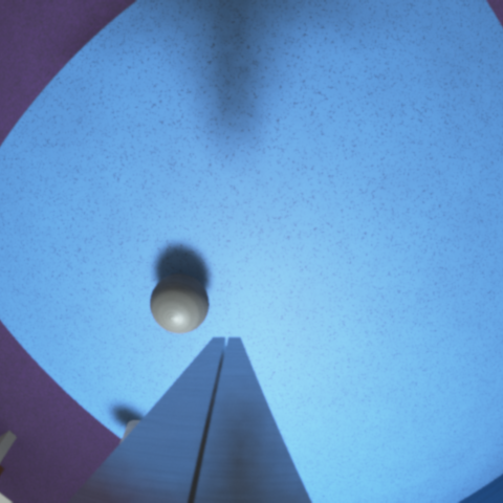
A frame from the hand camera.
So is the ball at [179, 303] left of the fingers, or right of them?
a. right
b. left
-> b
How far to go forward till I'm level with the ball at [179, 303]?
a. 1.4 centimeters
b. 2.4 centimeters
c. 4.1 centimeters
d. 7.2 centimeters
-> d
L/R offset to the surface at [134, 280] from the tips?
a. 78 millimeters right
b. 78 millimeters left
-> b
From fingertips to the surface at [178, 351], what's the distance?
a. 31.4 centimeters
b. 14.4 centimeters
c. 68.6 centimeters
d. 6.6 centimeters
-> b
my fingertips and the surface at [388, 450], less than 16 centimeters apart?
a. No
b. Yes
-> a
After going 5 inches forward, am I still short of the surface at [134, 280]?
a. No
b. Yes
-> a
